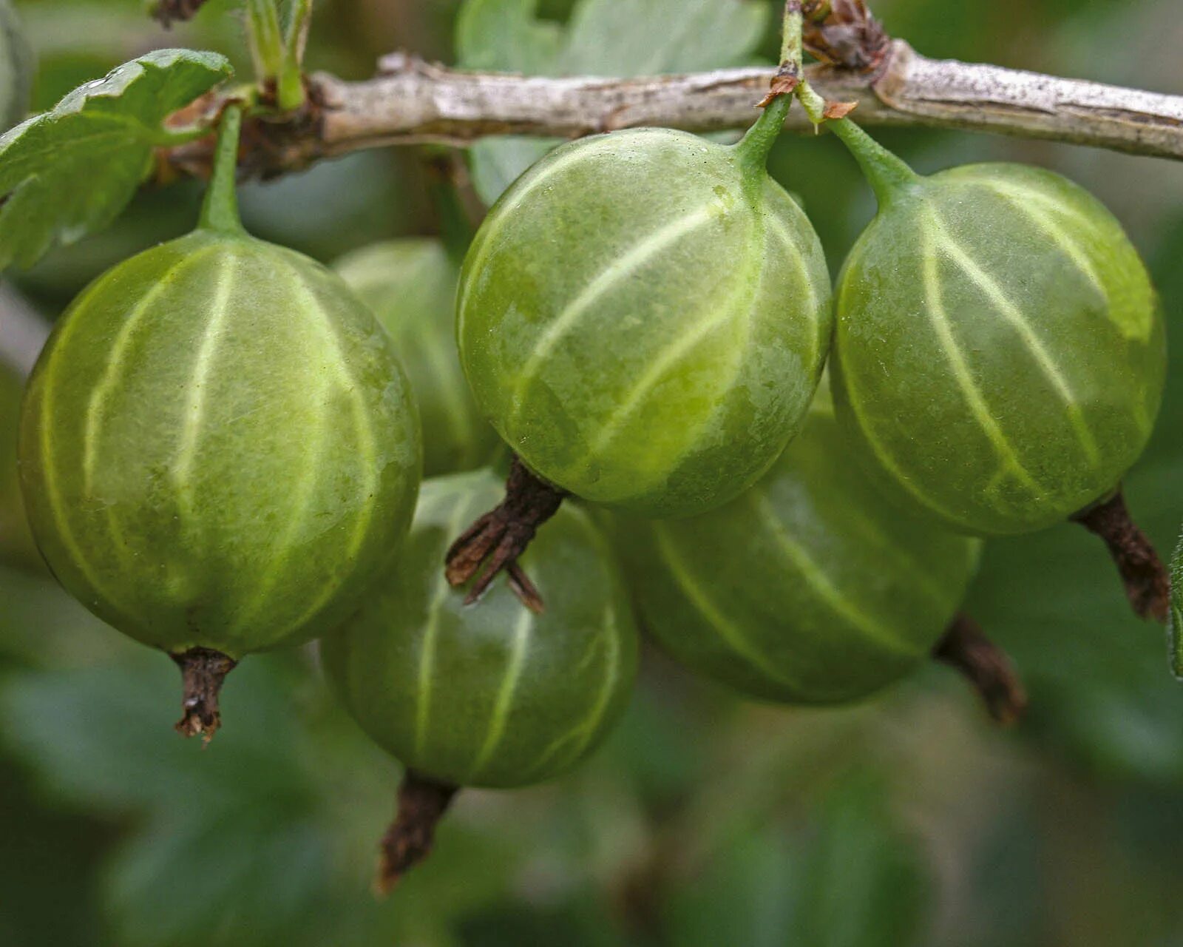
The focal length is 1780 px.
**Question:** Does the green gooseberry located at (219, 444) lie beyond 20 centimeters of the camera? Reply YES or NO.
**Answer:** NO.

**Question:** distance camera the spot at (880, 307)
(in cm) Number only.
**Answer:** 8

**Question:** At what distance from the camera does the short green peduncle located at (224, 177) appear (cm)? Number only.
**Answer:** 9

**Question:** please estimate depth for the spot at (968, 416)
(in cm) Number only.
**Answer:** 8

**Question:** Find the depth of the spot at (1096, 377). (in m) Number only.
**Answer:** 0.08

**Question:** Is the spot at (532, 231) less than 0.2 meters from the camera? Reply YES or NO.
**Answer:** YES.

